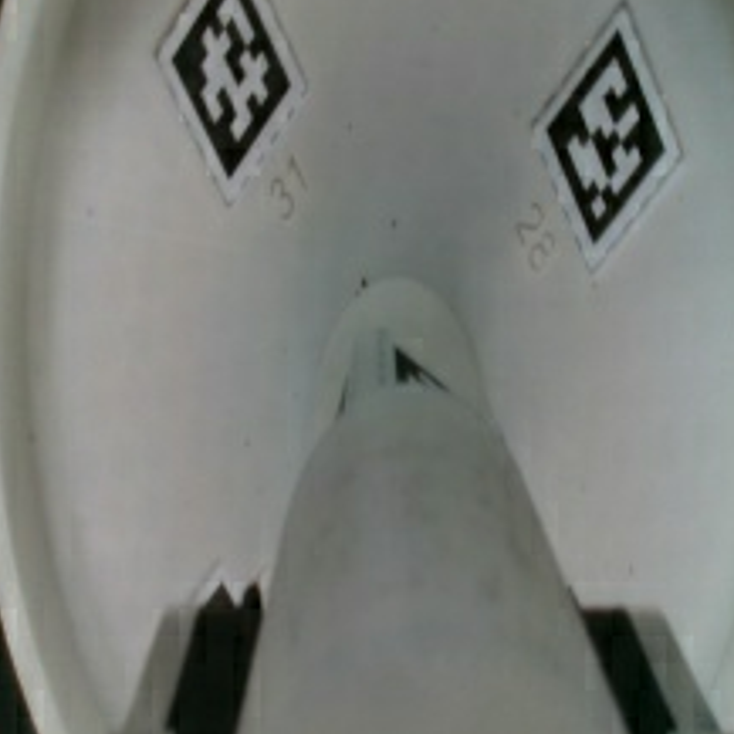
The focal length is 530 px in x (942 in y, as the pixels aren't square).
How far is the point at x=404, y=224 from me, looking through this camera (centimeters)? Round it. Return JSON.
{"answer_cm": 13}
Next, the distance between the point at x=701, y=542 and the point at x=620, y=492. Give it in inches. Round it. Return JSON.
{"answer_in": 1}
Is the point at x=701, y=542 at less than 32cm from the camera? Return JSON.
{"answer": true}
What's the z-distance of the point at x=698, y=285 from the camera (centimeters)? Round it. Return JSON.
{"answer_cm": 13}
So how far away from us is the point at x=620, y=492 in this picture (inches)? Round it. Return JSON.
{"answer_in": 5}
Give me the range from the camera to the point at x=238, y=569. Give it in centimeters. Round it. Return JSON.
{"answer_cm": 14}
